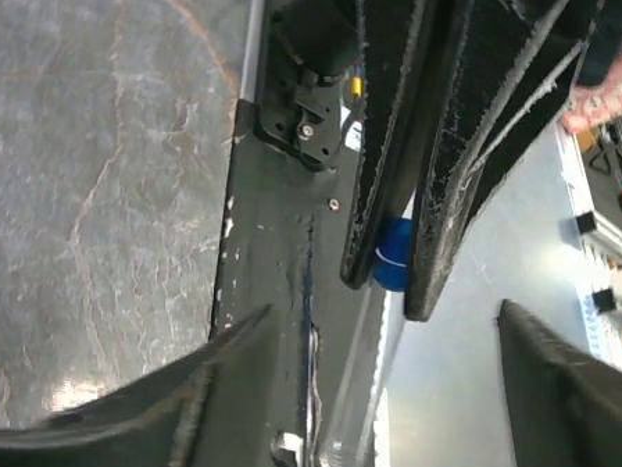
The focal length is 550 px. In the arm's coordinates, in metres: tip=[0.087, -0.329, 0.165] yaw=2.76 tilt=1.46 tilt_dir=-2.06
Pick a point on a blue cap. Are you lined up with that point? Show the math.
Blue cap: at (393, 250)
Where the gripper would land if lowered vertically: (387, 313)
Error right in the image ≈ -0.019 m
Error up in the image ≈ 0.003 m
Image right, in the arm's axes = (cos(yaw), sin(yaw)) = (cos(2.76), sin(2.76)) = (-0.928, 0.372)
Image up, in the arm's axes = (-sin(yaw), cos(yaw)) = (-0.372, -0.928)
Move = error right × image right + error up × image up = -0.019 × (-0.928, 0.372) + 0.003 × (-0.372, -0.928) = (0.017, -0.010) m
Goal = tip + move = (0.087, -0.329) + (0.017, -0.010) = (0.104, -0.339) m
Distance to move = √(0.017² + (-0.010)²) = 0.01972 m
Lined up (within 0.02 m)? 0.01972 < 0.02, so yes
